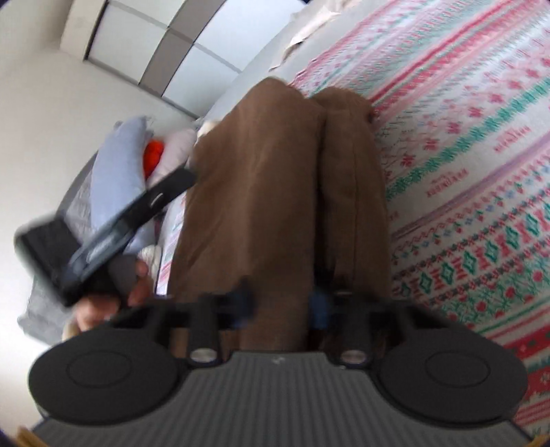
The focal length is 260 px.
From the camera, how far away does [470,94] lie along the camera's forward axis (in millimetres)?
170

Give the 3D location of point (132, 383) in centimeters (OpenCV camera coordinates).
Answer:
(-3.3, 3.6, 4.2)

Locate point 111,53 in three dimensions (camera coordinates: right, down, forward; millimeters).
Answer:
(-1718, -1747, 1754)

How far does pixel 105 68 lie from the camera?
188.8 cm

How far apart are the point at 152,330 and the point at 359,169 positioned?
0.474ft

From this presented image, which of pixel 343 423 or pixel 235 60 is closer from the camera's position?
pixel 343 423

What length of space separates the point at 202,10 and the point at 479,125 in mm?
2321

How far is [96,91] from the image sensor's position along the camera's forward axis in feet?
5.84

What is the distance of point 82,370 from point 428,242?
0.669 feet

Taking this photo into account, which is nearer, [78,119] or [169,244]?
[169,244]

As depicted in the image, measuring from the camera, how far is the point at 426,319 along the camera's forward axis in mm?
74

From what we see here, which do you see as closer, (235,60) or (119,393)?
(119,393)

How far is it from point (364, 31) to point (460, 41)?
0.27 m

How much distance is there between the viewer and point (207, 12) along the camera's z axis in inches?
60.28

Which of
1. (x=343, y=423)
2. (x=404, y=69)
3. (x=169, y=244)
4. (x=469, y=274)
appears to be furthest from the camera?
(x=169, y=244)

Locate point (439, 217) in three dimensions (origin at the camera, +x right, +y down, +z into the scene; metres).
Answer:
(0.120, -0.005, 0.166)

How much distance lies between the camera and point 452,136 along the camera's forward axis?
0.584 feet

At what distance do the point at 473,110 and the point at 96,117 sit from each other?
2546 mm

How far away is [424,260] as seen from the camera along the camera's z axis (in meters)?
0.17

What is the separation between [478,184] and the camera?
0.483 ft

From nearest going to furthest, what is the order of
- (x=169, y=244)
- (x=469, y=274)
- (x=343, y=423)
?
(x=343, y=423) → (x=469, y=274) → (x=169, y=244)

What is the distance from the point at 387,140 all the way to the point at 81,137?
2.31 meters

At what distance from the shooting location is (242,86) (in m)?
1.06
